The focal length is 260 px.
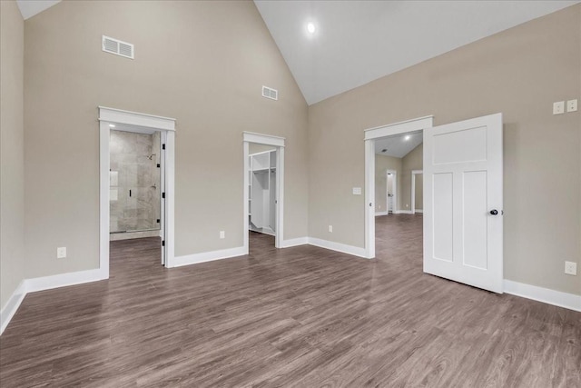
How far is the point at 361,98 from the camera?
457cm

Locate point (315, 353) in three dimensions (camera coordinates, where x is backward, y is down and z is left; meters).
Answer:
(-1.84, 1.12, -0.18)

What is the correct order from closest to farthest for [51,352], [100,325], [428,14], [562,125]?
1. [51,352]
2. [100,325]
3. [562,125]
4. [428,14]

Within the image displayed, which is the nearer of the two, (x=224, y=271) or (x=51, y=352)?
(x=51, y=352)

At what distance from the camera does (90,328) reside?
2.16 metres

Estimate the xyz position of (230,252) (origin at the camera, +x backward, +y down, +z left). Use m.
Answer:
(-4.47, 1.00, 1.03)

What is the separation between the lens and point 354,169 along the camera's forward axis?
4711mm

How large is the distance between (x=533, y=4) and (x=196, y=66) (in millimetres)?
4223

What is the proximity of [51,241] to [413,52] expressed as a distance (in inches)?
207

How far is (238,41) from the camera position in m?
4.52

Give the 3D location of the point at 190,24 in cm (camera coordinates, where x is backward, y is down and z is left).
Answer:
(-401, -261, 154)

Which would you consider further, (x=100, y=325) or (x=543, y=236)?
(x=543, y=236)

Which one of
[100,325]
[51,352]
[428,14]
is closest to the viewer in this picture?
[51,352]

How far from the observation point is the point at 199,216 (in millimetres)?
4145

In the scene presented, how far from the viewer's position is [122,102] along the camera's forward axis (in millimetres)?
3453

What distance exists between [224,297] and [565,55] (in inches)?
168

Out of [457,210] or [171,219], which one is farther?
[171,219]

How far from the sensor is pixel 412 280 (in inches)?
132

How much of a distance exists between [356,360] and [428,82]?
11.9 ft

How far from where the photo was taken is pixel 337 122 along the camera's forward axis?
5020 mm

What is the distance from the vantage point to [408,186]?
13.1m

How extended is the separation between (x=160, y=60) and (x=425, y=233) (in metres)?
4.51

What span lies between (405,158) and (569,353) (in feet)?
40.7
